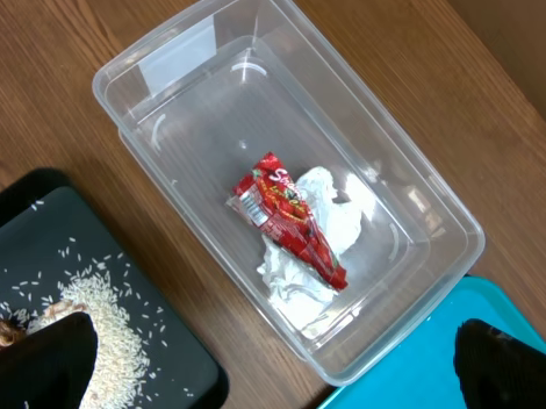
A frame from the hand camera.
Check the distance from my fingertips to the red wrapper.
approx. 24.4 cm
